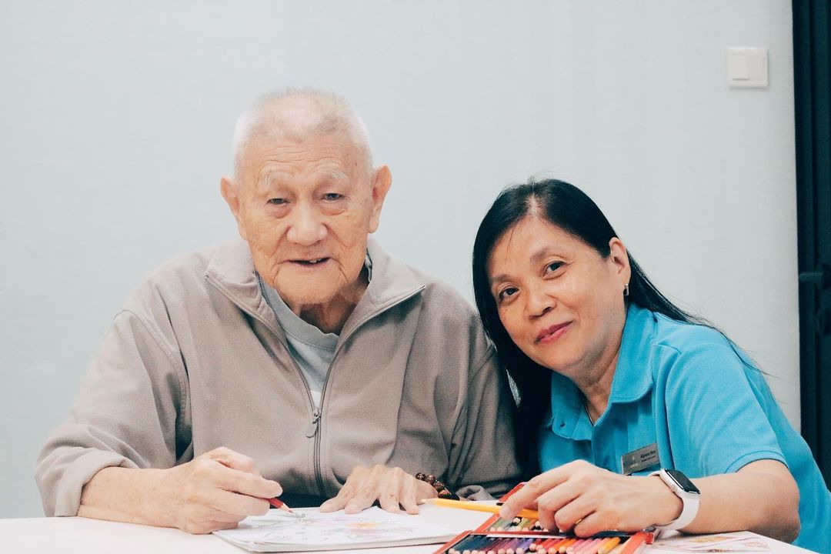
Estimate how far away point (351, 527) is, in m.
2.07
